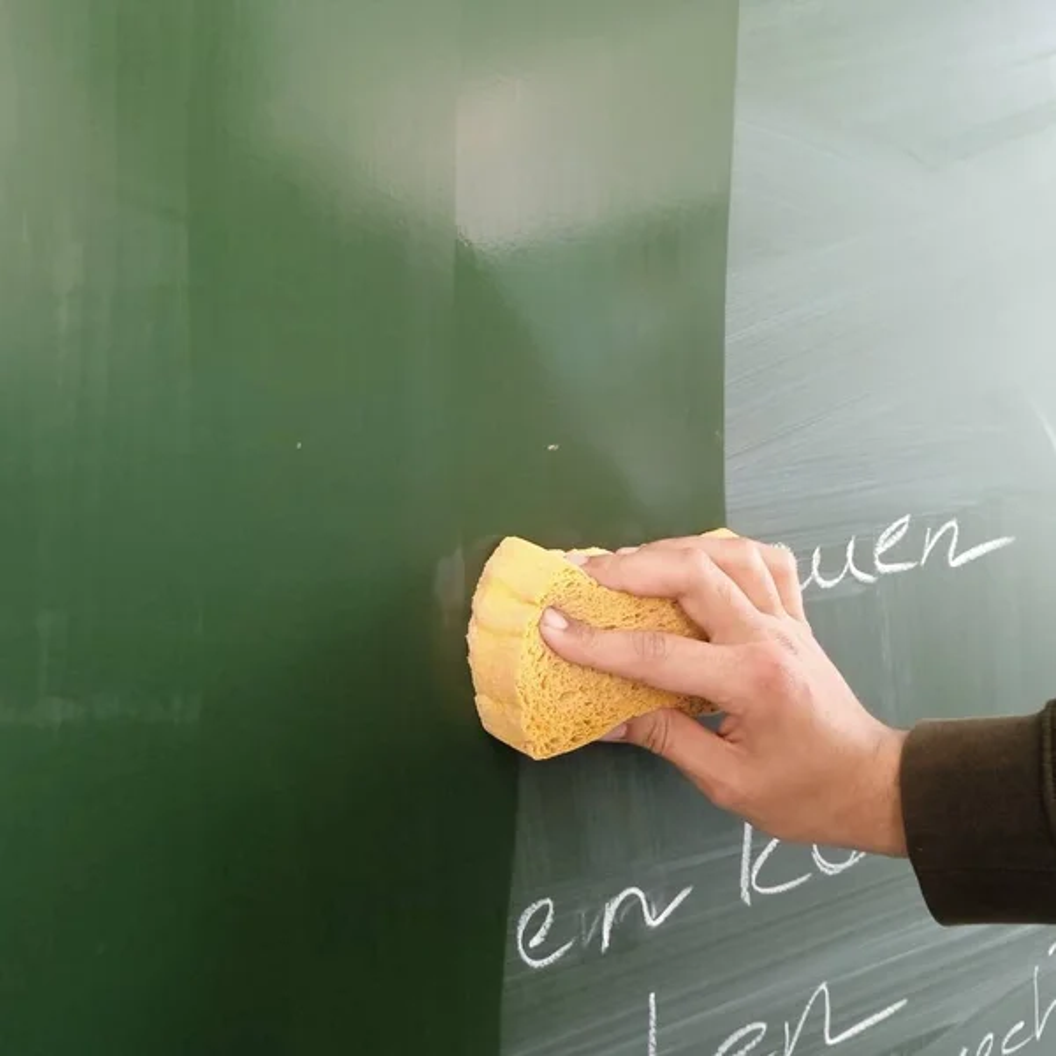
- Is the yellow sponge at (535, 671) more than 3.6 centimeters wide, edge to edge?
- yes
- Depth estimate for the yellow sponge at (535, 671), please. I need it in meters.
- 0.685 meters
